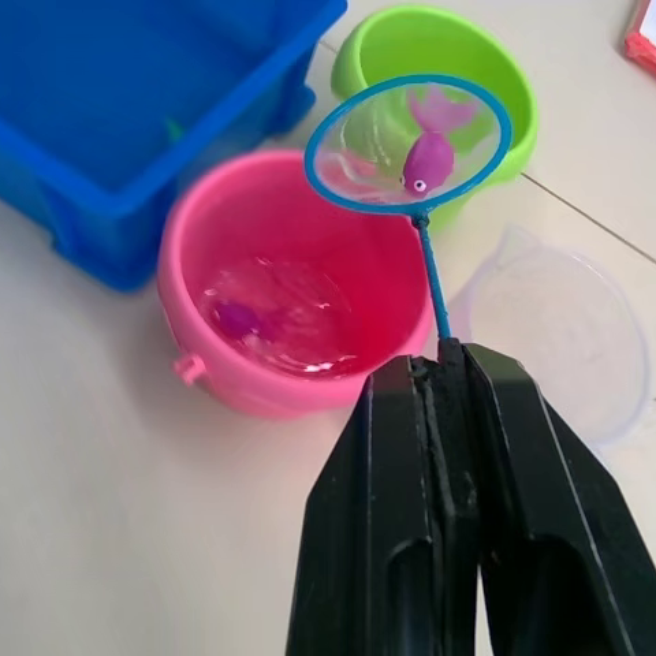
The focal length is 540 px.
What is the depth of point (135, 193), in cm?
20.7
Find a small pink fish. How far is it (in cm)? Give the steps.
Location: (428, 167)
Opposite edges: (407, 190), (445, 97)
Size in the image = sqrt((445 - 407)^2 + (190 - 97)^2) = 100 px
Real size: about 3.7 cm
Distance from the camera = focal length * real size / size in the image = 540 * 3.7 / 100 = 20.0 cm
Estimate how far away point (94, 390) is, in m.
0.24
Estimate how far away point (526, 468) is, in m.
0.06
